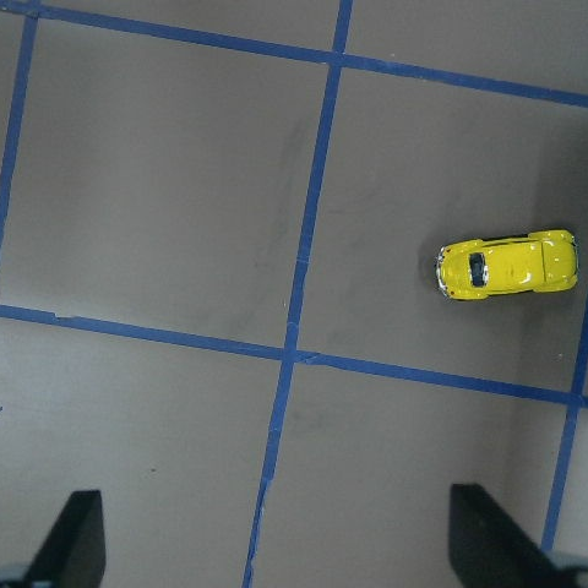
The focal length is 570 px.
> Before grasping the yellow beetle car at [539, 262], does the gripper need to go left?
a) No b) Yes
a) No
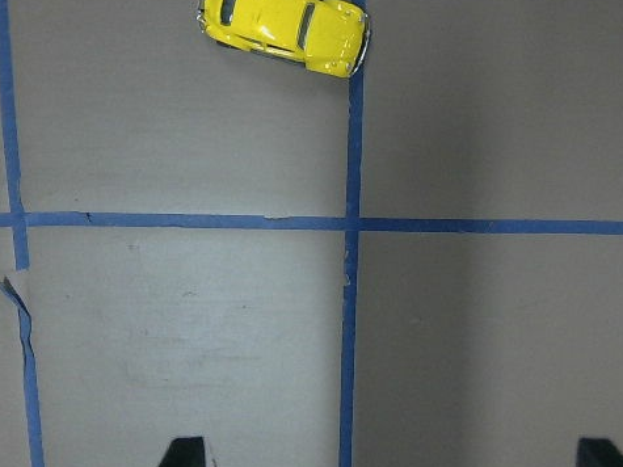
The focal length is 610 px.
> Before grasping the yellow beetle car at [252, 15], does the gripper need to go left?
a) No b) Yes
b) Yes
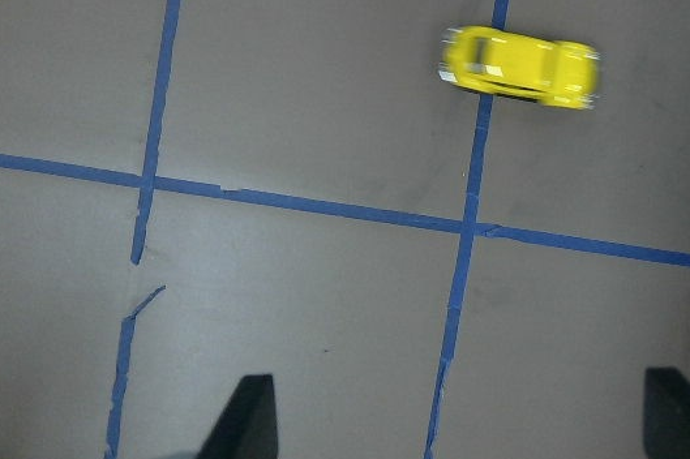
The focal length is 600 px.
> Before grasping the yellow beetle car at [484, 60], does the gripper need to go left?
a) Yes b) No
b) No
